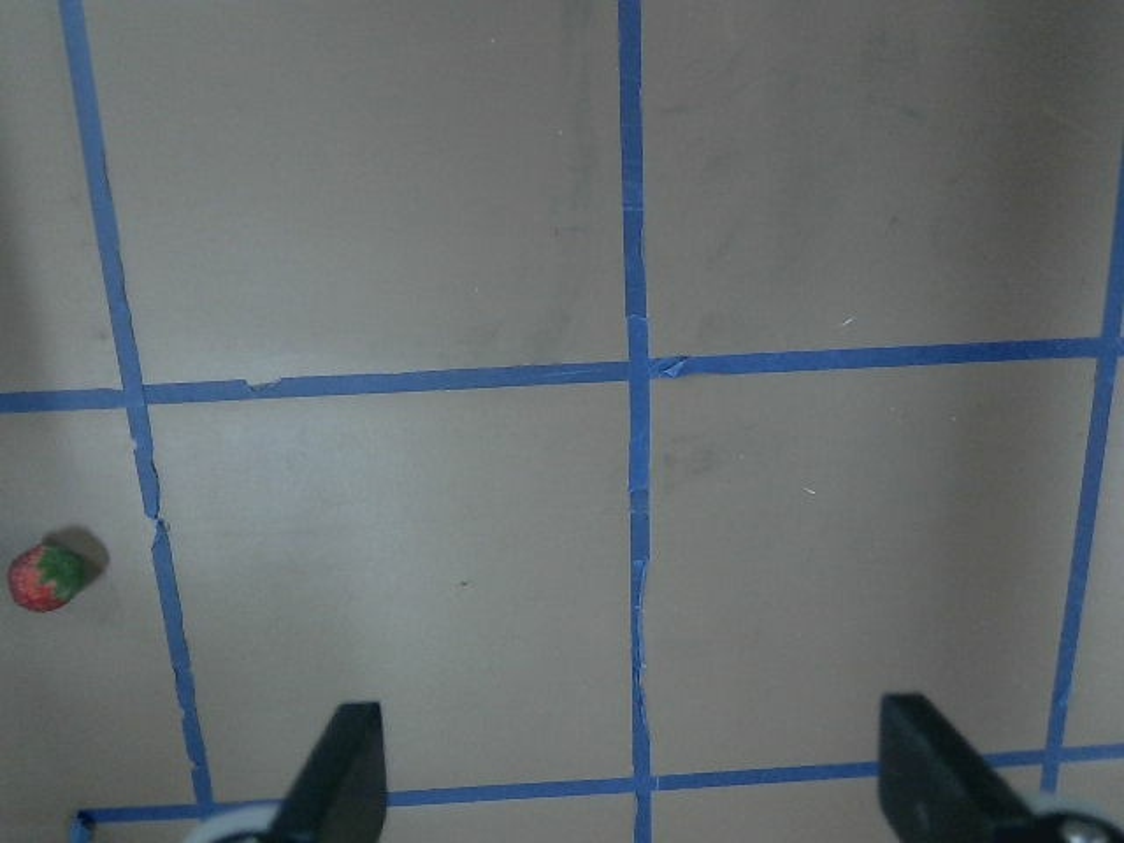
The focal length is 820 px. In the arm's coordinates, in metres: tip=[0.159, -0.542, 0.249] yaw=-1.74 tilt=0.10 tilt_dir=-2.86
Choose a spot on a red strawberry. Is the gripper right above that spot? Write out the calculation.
Red strawberry: pixel (48, 575)
Going straight down, the gripper lands at: (571, 445)
Error right in the image ≈ -0.250 m
Error up in the image ≈ -0.049 m
Image right, in the arm's axes = (cos(yaw), sin(yaw)) = (cos(-1.74), sin(-1.74)) = (-0.168, -0.986)
Image up, in the arm's axes = (-sin(yaw), cos(yaw)) = (0.986, -0.168)
Move = error right * image right + error up * image up = -0.250 * (-0.168, -0.986) + (-0.049) * (0.986, -0.168) = (-0.006, 0.255) m
Target = tip + move = (0.159, -0.542) + (-0.006, 0.255) = (0.153, -0.287) m
Distance to move = sqrt((-0.006)^2 + 0.255^2) = 0.255 m
Lined up (within 0.02 m)? 0.255 >= 0.02, so no
